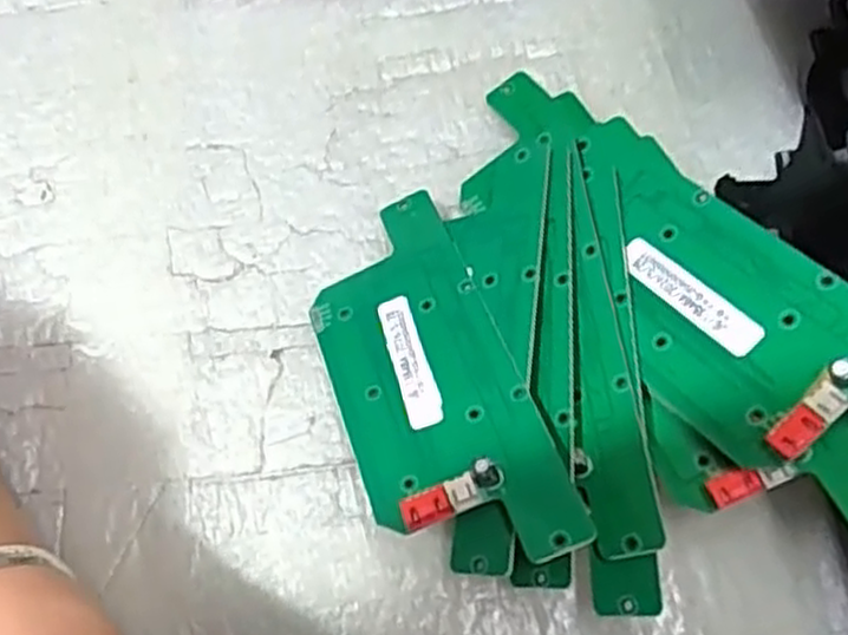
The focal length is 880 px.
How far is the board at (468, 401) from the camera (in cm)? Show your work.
Edge pixels: (385, 207), (560, 557)
True size ~ 12.0 cm
Size in the image = sqrt((560 - 385)**2 + (557 - 207)**2) = 391 px
Distance = focal length * true size / size in the image = 880 * 12.0 / 391 = 27.0 cm
